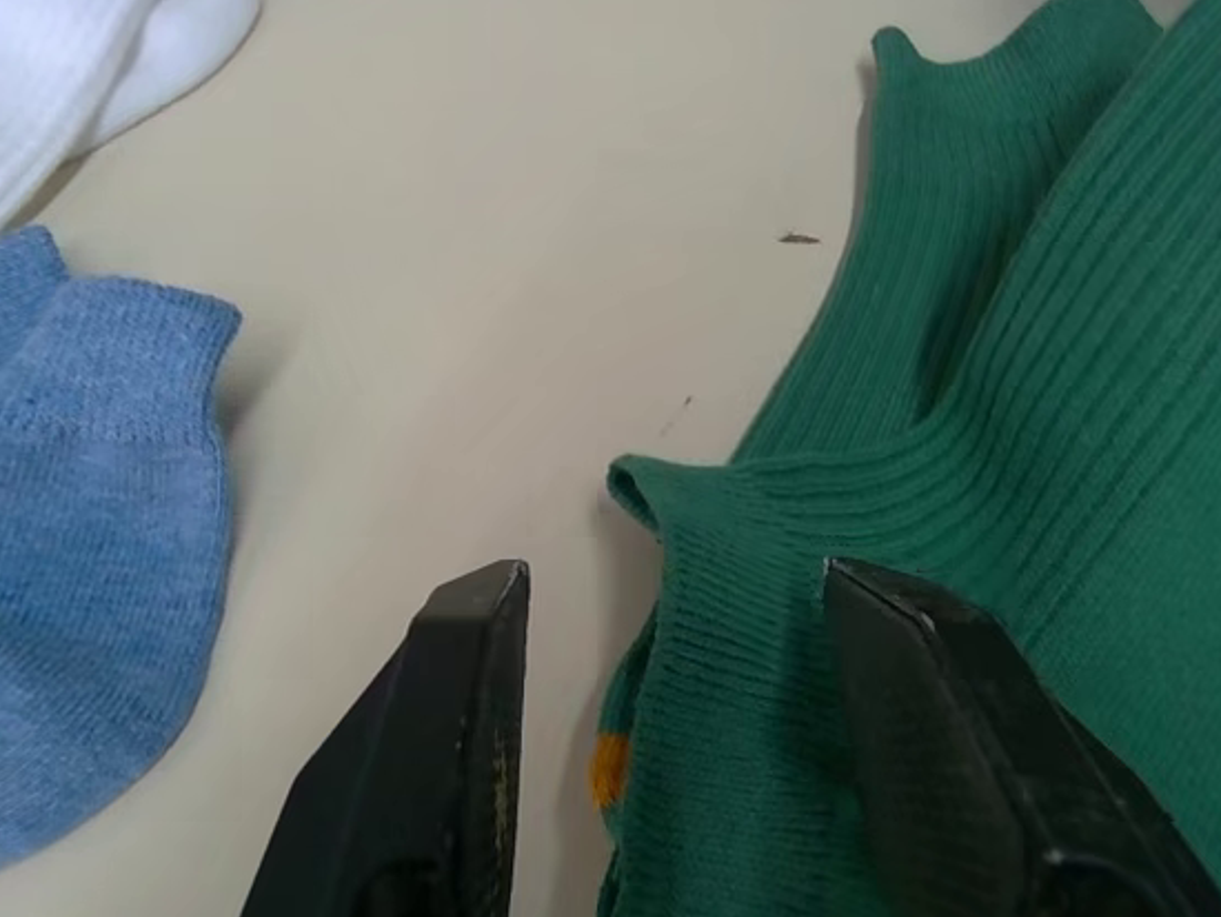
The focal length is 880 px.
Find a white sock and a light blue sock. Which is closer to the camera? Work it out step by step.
White sock: at (200, 23), depth ≈ 17.9 cm
Light blue sock: at (56, 507), depth ≈ 11.0 cm
Compare the depths: 11.0 < 17.9
Answer: light blue sock
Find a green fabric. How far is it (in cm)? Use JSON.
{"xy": [1048, 418], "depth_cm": 11.1}
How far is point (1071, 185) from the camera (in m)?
0.120
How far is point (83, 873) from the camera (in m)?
0.097
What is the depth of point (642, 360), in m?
0.141
